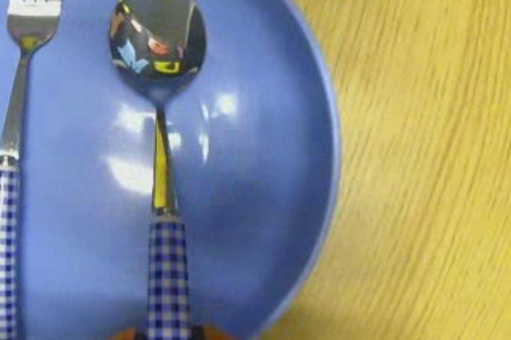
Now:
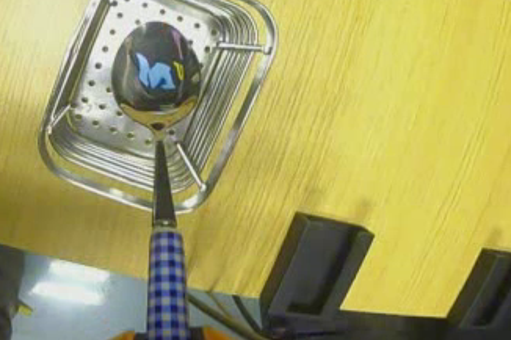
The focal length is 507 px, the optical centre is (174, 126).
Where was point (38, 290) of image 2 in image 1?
out of view
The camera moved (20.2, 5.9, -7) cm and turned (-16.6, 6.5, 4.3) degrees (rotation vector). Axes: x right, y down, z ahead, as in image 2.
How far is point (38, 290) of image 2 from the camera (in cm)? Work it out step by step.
In image 1: out of view, so can't triangulate
Depth by eye: about 93.8 cm
